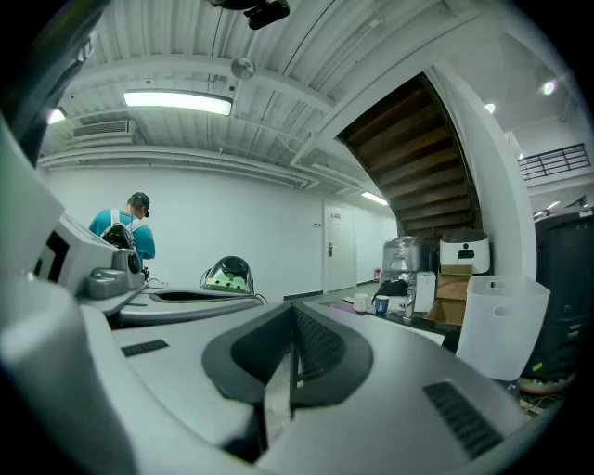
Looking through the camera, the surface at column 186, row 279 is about 177.5 cm away.
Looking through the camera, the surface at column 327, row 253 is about 302.8 cm away.
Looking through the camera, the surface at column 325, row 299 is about 261.1 cm away.
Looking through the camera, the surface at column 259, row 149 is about 211.1 cm away.
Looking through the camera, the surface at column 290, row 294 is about 254.6 cm away.
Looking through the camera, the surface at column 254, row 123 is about 138.2 cm away.
